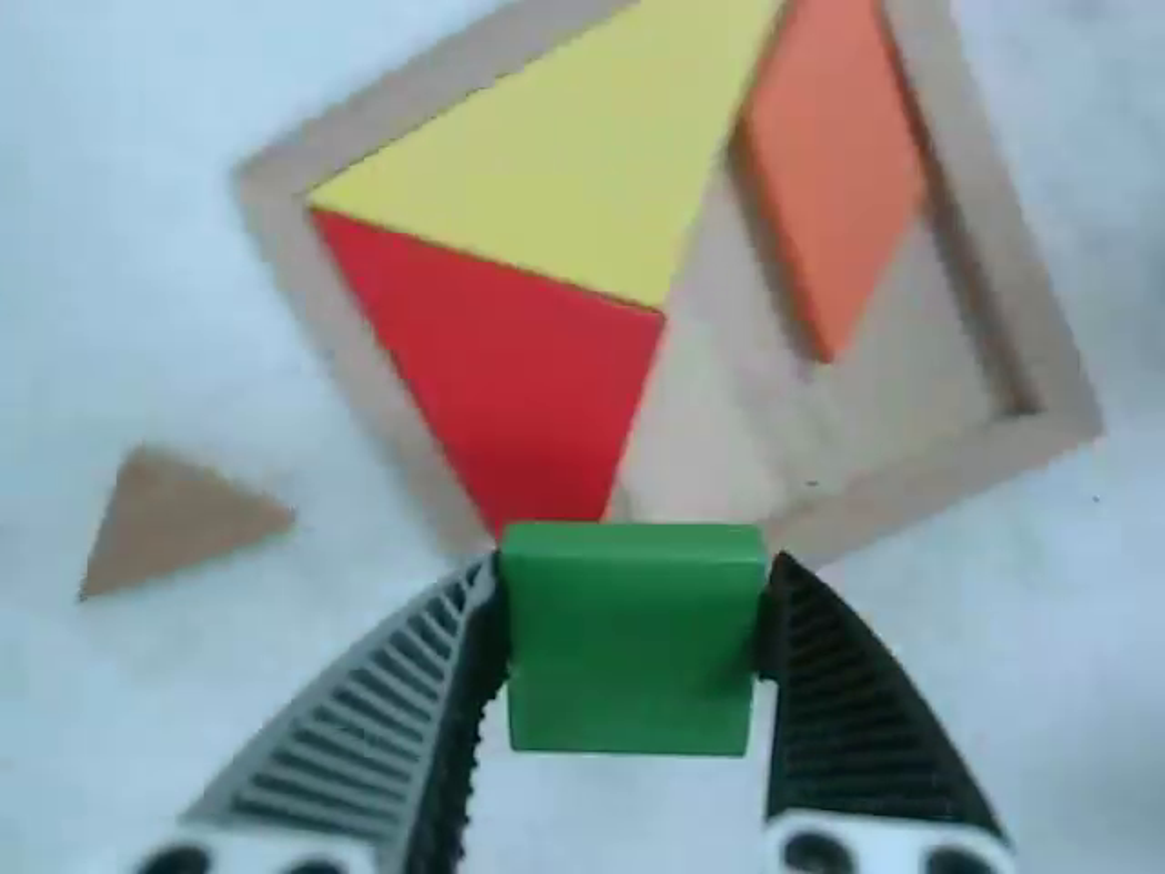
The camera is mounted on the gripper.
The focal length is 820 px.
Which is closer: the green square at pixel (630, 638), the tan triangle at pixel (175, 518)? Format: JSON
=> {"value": "green square"}
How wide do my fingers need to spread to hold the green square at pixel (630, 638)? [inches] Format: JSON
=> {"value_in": 1.4}
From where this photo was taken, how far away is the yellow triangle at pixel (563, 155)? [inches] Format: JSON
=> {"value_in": 5.7}
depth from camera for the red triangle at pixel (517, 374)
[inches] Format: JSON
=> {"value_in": 6.1}
